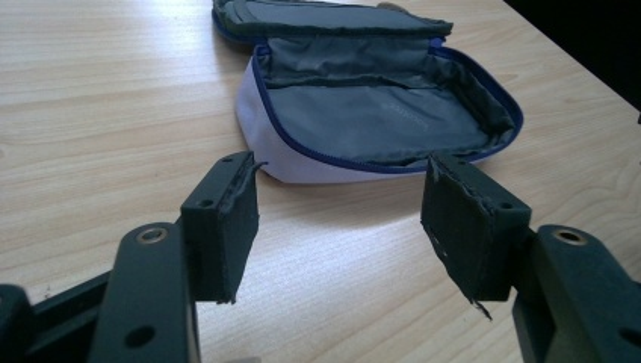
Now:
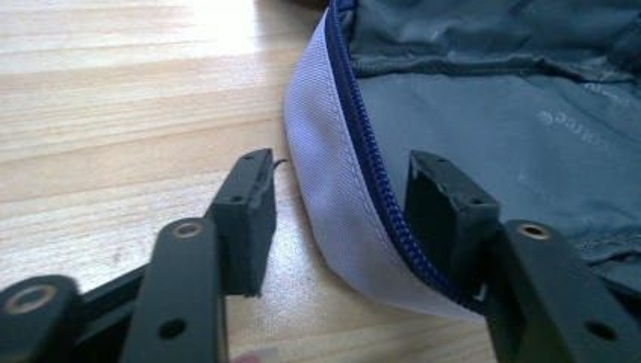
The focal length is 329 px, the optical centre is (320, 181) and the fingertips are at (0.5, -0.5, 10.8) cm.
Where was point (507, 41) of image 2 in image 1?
[362, 68]
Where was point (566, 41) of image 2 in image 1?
[395, 68]
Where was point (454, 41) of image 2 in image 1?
[329, 69]
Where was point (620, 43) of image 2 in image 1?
[425, 68]
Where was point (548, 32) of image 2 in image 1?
[383, 63]
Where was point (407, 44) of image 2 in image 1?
[302, 71]
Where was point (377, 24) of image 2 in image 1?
[283, 61]
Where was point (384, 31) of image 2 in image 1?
[288, 64]
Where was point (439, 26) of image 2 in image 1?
[318, 61]
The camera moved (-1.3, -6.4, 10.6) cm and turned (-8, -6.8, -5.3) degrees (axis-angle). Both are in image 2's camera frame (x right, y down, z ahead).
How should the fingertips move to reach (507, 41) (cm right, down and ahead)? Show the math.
Match in image 1: (362, 68)
Lens distortion: small
With the camera's turn undone = (362, 68) rotated by (8, 6.8, 5.3) degrees = (420, 17)
Disparity in x = 420 - 507 = -87 px
Pixels from centre = 420 - 320 = 100 px
Depth = (focal length * move right - pixels from centre * move ahead) / disparity = (329 * (-1.3) - 100 * 10.6) / (-87) = (-427.7 - 1060) / (-87) = -1487.7 / (-87) = 17.1 cm
Right of the camera = (x - centre x) * depth / focal length = (507 - 320) * 17.1 / 329 = 9.7 cm
Down from the camera = (y - centre y) * depth / focal length = (41 - 181) * 17.1 / 329 = -7.3 cm
From the fingertips = (right, down, depth) - fingertips = (9.7, -7.3, 17.1) - (0.5, -0.5, 10.8) = (9.2, -6.8, 6.3) cm
Between the fingers? no
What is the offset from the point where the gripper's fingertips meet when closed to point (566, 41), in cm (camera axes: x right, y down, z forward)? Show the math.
Match in image 1: (395, 68)
Lens distortion: small
With the camera's turn undone = (395, 68) rotated by (8, 6.8, 5.3) degrees = (457, 18)
Disparity in x = 457 - 566 = -109 px
Pixels from centre = 457 - 320 = 137 px
Depth = (focal length * move right - pixels from centre * move ahead) / disparity = (329 * (-1.3) - 137 * 10.6) / (-109) = (-427.7 - 1452.2) / (-109) = -1879.9 / (-109) = 17.2 cm
Right of the camera ≈ 13.0 cm
Down from the camera ≈ -7.4 cm
From the fingertips = (right, down, depth) - fingertips = (13.0, -7.4, 17.2) - (0.5, -0.5, 10.8) = (12.5, -6.9, 6.4) cm
Between the fingers? no
